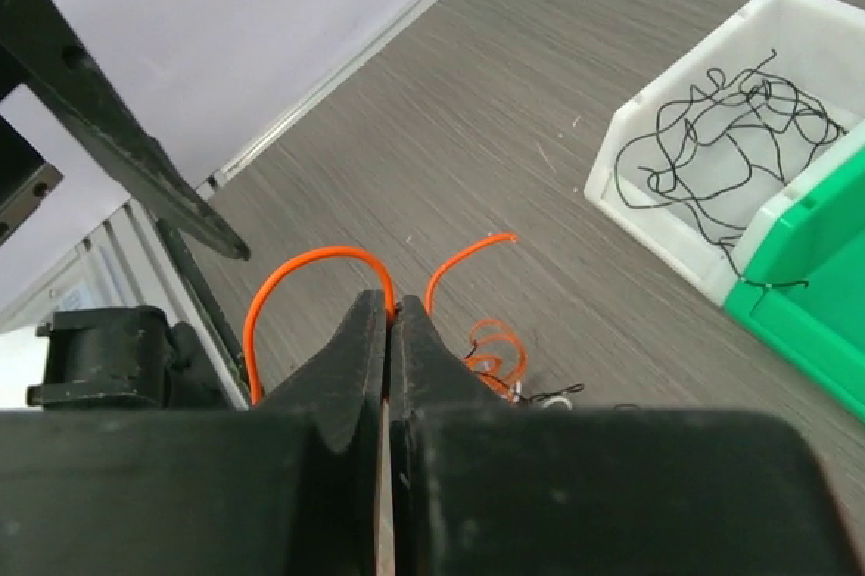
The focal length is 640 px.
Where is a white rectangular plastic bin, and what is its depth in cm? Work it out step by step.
Position in the image: (855, 59)
Edges: (638, 238), (864, 12)
Apparent span = √((864 - 638)² + (238 - 12)²) = 320 px
Physical span ≈ 18.5 cm
Depth = focal length · physical span / apparent span = 640 · 18.5 / 320 = 37.0 cm
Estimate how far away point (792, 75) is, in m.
0.446
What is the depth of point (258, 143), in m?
0.701
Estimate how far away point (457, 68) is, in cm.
61.3
